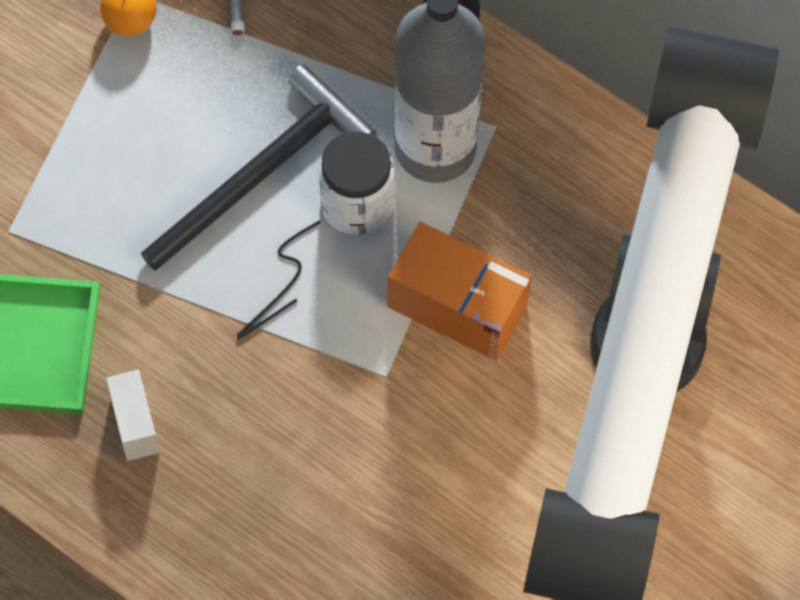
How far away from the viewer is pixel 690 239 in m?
2.103

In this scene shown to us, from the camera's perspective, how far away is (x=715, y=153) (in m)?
2.118

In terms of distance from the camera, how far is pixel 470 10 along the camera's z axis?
2558 mm

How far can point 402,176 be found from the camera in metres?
2.654

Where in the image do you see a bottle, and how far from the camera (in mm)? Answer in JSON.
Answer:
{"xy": [438, 90], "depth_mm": 2458}

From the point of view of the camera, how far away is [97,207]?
8.650ft

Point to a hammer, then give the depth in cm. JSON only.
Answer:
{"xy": [261, 163], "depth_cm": 263.0}

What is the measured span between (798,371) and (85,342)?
0.735 m

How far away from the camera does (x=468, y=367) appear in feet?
8.432

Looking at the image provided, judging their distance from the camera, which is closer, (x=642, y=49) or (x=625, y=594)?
(x=625, y=594)

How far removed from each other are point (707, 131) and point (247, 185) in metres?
0.660

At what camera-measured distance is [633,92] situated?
122.37 inches

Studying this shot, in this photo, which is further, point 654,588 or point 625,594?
point 654,588

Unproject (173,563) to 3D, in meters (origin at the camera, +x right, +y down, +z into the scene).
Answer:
(-0.226, 0.263, 2.485)

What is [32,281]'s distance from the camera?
8.488 feet

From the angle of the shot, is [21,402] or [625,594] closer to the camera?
[625,594]

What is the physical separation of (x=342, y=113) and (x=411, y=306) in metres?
0.238

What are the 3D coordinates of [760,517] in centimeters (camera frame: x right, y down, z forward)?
(36.3, 21.9, 250.9)

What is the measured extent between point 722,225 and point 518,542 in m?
0.415
